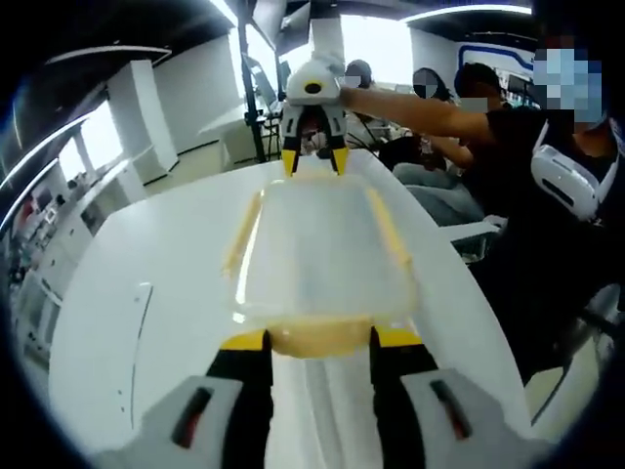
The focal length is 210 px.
Please estimate how far point (x=455, y=289) lies from point (x=215, y=108). Give it in centimetres. Reply in plain English. Measured point to point, point (x=455, y=289) and point (x=215, y=108) are 510.5 cm apart.
Which would the camera see as farther away: point (x=386, y=78) or point (x=455, y=289)? Reply in plain English. Between point (x=386, y=78) and point (x=455, y=289), the more distant from the lens is point (x=386, y=78).
Judging from the image, how far is point (x=312, y=96) from point (x=178, y=294)? Give it in centimetres. Reply in plain English. The estimated distance from point (x=178, y=294) to point (x=312, y=96) is 39.3 cm.
Estimate how far from the lens point (x=215, y=108) is. Give it in centimetres. Reply in plain English. From the lens, point (x=215, y=108) is about 361.9 cm away.
